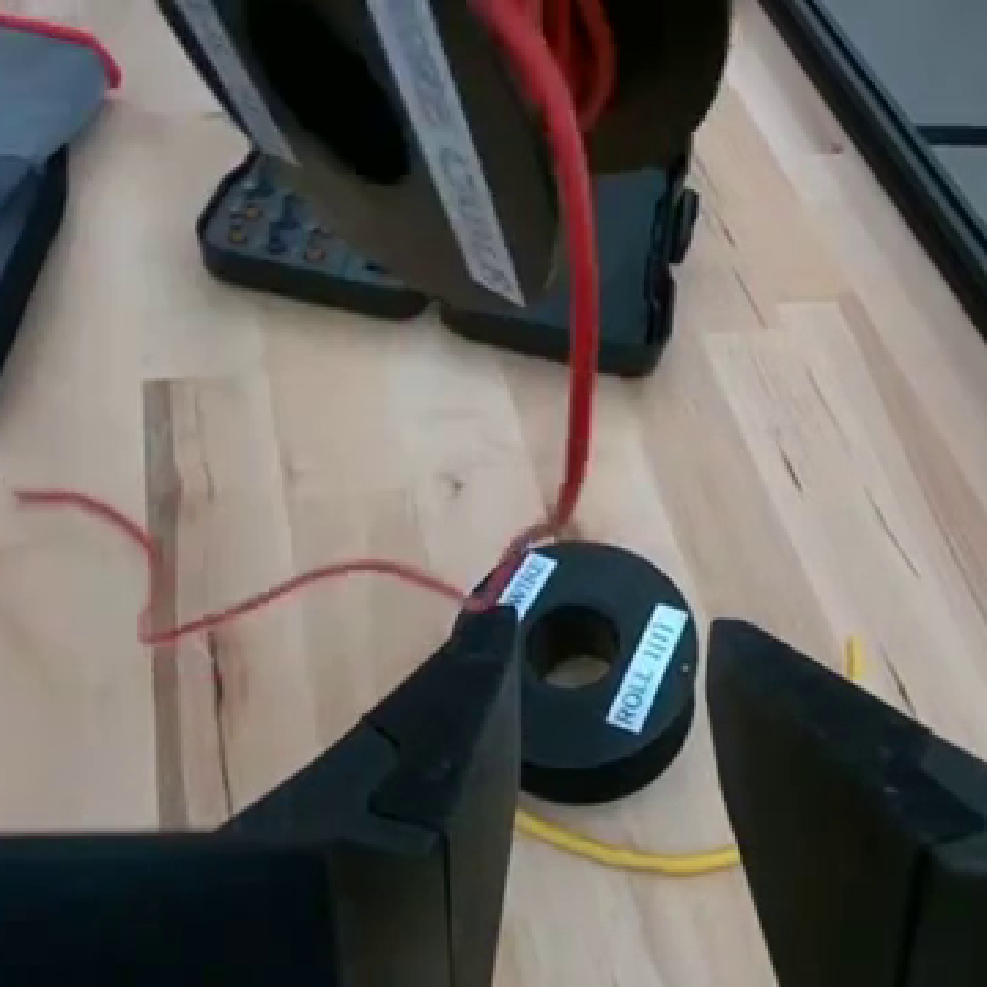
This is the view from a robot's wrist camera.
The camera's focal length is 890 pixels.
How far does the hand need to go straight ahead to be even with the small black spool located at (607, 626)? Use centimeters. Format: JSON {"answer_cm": 12.5}
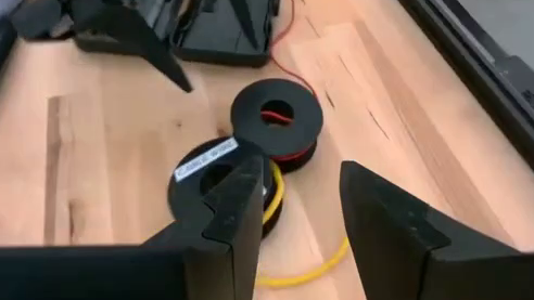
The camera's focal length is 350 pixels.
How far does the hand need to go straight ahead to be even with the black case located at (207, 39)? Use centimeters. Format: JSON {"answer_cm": 24.3}
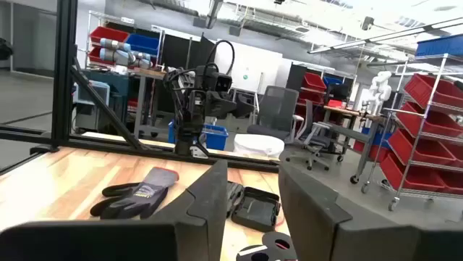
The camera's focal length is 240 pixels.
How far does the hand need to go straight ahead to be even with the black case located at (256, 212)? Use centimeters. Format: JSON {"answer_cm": 33.2}
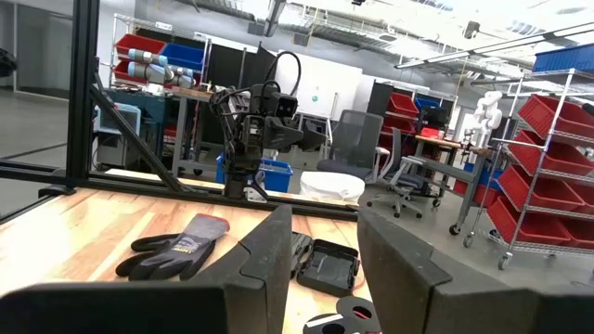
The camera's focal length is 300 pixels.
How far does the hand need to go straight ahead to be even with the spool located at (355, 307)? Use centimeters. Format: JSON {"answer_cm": 21.0}
